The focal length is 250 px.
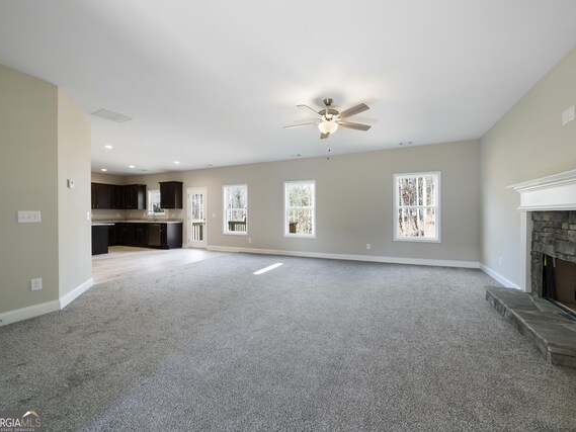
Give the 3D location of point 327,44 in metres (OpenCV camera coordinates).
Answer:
(0.36, -1.55, 2.26)

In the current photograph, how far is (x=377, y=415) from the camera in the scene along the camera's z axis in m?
1.41

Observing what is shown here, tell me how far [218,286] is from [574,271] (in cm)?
443

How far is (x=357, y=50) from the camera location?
2.33 m

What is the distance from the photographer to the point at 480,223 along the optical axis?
16.2 feet

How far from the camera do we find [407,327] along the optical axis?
251cm

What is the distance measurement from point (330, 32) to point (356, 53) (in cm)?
39

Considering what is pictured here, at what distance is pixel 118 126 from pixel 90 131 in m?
0.41

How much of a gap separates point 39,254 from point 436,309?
4.68m

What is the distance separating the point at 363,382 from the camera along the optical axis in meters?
1.69

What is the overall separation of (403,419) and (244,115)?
396cm

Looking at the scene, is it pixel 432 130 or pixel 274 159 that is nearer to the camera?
pixel 432 130

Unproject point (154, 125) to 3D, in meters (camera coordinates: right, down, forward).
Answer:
(-2.29, -1.56, 4.50)

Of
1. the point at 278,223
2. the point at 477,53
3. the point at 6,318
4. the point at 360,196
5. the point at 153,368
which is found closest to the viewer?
the point at 153,368

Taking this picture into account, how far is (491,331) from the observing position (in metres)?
2.36

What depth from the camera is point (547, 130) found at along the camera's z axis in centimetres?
270

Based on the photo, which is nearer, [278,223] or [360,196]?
[360,196]

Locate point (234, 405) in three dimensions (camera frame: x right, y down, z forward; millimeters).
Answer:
(-314, 1127, 1529)

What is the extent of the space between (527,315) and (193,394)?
298cm

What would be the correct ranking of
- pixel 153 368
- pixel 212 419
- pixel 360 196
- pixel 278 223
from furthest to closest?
pixel 278 223 > pixel 360 196 > pixel 153 368 > pixel 212 419

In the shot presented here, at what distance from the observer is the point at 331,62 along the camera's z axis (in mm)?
2523

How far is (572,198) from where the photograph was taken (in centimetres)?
212
